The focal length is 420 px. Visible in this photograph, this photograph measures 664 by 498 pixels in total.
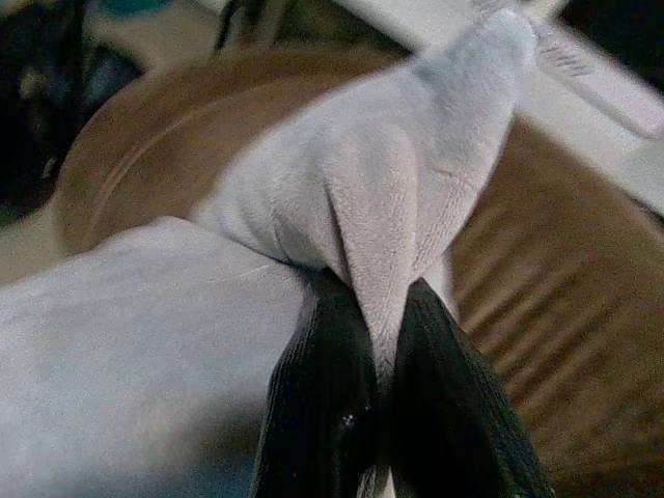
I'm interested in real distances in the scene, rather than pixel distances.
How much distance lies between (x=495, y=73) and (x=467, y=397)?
0.204 ft

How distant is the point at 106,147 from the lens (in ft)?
1.318

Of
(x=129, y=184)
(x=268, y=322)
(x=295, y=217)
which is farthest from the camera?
(x=129, y=184)

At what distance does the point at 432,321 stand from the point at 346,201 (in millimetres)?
25

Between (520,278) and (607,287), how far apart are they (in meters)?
0.088

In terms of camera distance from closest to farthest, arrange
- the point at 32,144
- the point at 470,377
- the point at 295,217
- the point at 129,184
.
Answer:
1. the point at 470,377
2. the point at 295,217
3. the point at 129,184
4. the point at 32,144

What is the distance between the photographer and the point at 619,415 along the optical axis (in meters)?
0.433

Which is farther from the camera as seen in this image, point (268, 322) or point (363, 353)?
point (268, 322)

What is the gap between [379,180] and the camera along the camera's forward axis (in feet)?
0.251

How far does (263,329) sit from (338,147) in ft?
0.167

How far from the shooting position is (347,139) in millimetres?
85

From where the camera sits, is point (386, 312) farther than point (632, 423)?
No

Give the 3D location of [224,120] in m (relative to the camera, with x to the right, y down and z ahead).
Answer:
(-0.106, -0.124, 0.420)

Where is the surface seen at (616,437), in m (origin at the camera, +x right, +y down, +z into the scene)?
(0.291, 0.195, 0.430)

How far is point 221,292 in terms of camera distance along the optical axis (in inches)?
4.48

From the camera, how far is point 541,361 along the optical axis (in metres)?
0.466

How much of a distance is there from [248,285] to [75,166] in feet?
1.251

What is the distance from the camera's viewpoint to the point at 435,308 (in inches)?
2.81

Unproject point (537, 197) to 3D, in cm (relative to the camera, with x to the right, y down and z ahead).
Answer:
(23.2, -5.4, 47.2)

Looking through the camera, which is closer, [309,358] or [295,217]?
[309,358]

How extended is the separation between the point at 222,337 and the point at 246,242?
0.025 meters

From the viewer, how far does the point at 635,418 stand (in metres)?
0.427

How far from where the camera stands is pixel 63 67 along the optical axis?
832mm
